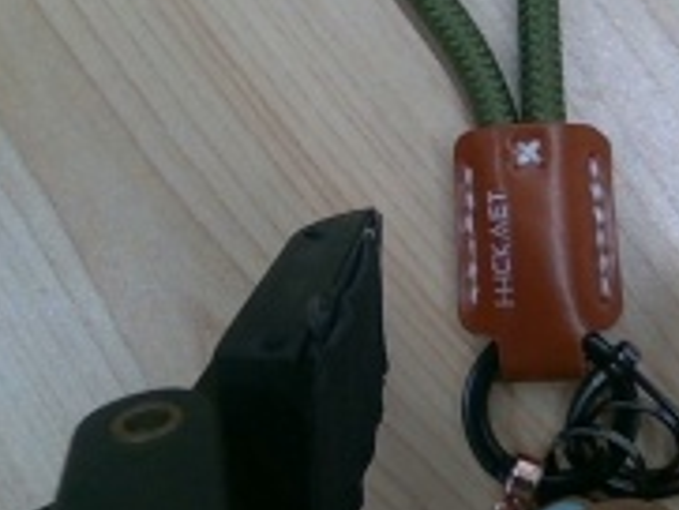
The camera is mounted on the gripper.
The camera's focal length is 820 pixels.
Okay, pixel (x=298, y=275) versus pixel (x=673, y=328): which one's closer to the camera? Pixel (x=298, y=275).
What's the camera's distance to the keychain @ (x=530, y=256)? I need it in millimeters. Approx. 122 millimeters.
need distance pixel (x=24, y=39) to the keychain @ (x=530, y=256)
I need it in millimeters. Approx. 100 millimeters.
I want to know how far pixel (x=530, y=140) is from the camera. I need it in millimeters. Approx. 123 millimeters.
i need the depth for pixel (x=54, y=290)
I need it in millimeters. Approx. 153 millimeters.
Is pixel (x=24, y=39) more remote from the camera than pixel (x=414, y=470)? Yes.
